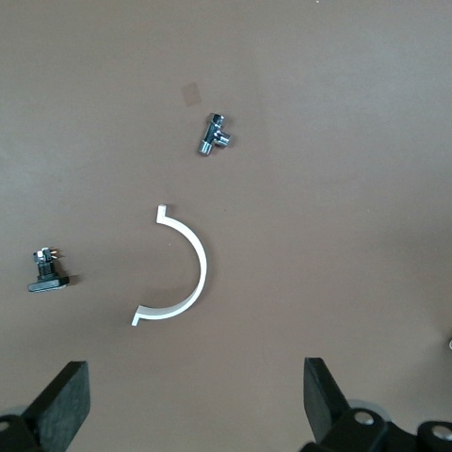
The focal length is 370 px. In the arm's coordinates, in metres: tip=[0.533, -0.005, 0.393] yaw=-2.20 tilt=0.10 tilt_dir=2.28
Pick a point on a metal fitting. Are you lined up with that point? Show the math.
Metal fitting: at (216, 135)
Where the gripper would land: (220, 222)
Gap right in the picture ≈ -0.003 m
Gap up in the picture ≈ 0.129 m
Picture right, in the arm's axes = (cos(yaw), sin(yaw)) = (cos(-2.20), sin(-2.20)) = (-0.589, -0.808)
Picture up, in the arm's axes = (-sin(yaw), cos(yaw)) = (0.808, -0.589)
Move = gap right · picture right + gap up · picture up = -0.003 · (-0.589, -0.808) + 0.129 · (0.808, -0.589) = (0.106, -0.074) m
Target = tip + move = (0.533, -0.005) + (0.106, -0.074) = (0.639, -0.079) m
Distance to move = √(0.106² + (-0.074)²) = 0.129 m
Lined up (within 0.02 m)? 0.129 ≥ 0.02, so no
